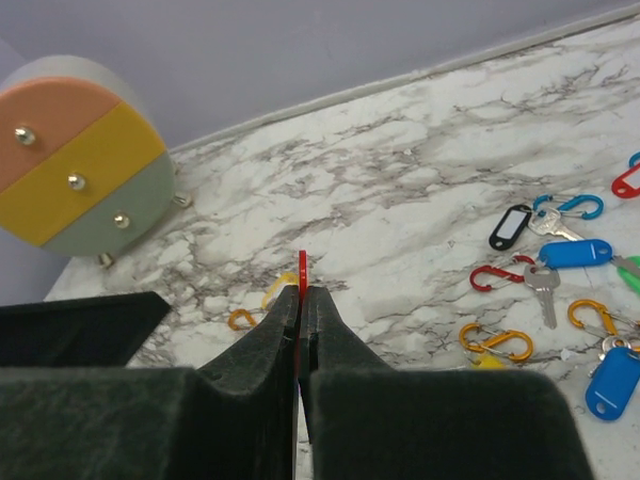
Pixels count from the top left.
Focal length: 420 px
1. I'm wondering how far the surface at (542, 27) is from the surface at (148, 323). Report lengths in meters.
0.580
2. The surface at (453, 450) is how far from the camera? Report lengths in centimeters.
3.0
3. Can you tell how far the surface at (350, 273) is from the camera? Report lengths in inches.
16.3
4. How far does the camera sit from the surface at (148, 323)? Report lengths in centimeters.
18.2
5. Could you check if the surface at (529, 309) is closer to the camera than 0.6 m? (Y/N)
Y
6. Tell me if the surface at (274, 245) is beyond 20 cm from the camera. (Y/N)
Y
